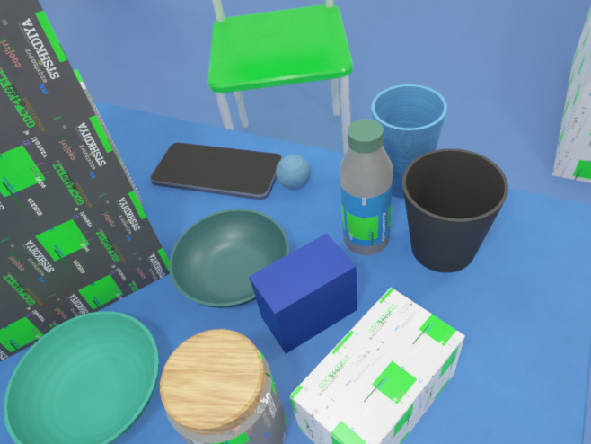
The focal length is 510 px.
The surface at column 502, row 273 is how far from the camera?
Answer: 0.489 metres
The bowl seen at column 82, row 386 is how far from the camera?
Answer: 0.458 metres
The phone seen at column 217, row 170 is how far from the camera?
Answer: 0.619 metres
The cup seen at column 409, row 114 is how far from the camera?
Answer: 0.548 metres
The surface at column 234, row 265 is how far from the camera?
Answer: 0.527 metres
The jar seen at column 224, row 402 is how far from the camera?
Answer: 0.326 metres
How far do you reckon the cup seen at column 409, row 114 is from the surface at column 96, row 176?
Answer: 0.323 metres
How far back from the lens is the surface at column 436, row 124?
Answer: 0.486 metres
